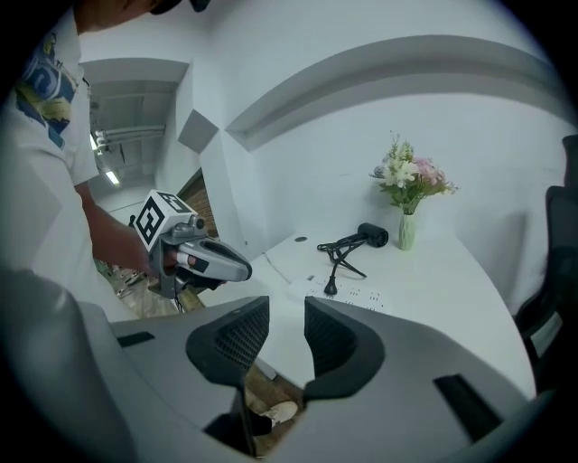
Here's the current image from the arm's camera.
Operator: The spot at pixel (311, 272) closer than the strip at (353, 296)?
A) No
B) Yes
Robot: A
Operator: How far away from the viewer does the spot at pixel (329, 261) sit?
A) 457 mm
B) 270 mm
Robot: A
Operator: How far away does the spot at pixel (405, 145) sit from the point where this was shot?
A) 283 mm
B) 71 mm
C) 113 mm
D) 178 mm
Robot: A
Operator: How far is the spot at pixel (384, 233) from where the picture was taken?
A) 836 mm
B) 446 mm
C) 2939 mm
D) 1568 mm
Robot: B
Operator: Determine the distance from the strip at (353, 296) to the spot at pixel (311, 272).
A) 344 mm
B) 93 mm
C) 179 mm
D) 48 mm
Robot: C
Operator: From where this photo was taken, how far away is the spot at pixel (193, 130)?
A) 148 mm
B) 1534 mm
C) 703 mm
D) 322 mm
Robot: C
